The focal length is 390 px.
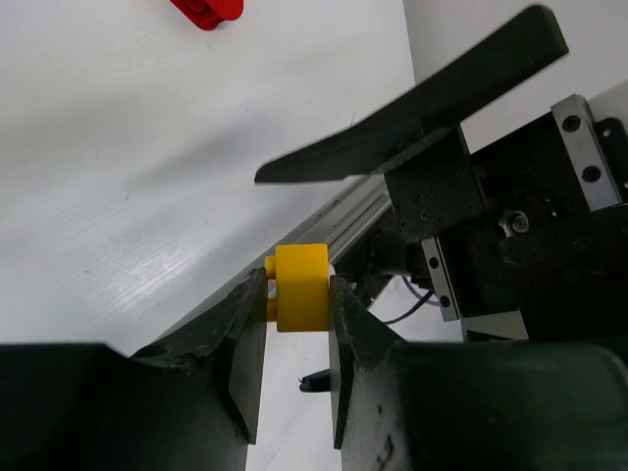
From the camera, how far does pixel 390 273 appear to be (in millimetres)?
550

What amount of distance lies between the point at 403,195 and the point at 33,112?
227mm

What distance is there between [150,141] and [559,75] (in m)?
0.596

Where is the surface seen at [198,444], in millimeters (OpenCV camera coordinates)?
(-20, 36, 66)

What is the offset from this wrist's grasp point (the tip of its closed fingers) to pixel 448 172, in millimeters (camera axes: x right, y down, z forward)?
(68, -47, 27)

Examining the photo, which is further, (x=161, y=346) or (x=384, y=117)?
(x=384, y=117)

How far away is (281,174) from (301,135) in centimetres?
28.2

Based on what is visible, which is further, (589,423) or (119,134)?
(119,134)

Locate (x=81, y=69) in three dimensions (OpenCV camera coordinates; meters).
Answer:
(-0.154, -0.112, 0.252)

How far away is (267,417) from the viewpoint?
412mm

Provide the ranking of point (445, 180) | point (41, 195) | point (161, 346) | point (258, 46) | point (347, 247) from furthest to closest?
point (347, 247)
point (258, 46)
point (41, 195)
point (445, 180)
point (161, 346)

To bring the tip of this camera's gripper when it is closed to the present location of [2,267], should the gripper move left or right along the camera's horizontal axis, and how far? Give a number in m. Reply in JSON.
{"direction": "left", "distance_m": 0.178}

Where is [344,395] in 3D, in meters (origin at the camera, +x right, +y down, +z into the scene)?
(0.005, 0.027, 0.067)

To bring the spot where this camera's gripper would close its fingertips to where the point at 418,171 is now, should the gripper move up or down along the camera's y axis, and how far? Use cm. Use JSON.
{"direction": "up", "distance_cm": 5.0}

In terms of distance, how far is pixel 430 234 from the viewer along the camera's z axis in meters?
0.189

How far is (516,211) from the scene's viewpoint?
0.551ft

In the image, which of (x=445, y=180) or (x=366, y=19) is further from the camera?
(x=366, y=19)

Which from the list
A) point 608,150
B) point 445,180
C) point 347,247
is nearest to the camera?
point 608,150

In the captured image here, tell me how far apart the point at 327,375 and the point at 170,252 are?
0.670 ft

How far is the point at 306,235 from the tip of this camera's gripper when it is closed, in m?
0.312

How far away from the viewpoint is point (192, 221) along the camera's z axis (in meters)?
0.327

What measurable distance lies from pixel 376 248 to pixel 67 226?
1.266ft

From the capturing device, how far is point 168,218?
0.309m

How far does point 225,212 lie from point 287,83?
16.0cm

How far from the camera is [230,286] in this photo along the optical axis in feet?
1.197

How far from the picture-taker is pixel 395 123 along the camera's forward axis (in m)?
0.151

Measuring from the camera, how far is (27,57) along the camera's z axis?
0.229 meters
